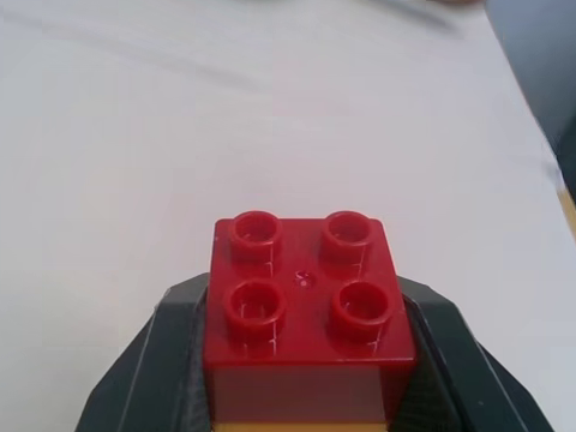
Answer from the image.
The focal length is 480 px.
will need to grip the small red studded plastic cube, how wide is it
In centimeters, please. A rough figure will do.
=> Close to 3 centimetres.
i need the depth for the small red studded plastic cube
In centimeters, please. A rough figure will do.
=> Depth: 7 centimetres.
